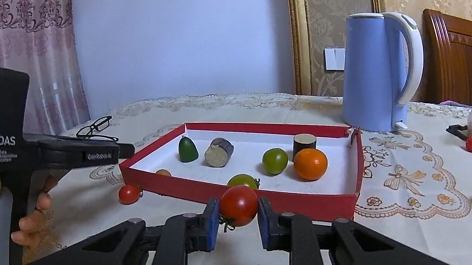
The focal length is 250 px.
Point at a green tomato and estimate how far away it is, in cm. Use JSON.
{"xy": [274, 158], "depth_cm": 32.1}
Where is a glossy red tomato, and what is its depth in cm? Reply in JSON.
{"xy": [129, 193], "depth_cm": 29.6}
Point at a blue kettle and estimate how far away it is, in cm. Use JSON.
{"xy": [379, 87], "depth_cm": 40.1}
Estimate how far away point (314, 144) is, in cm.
33.6
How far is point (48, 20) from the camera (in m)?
0.970
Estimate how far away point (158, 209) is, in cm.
28.4
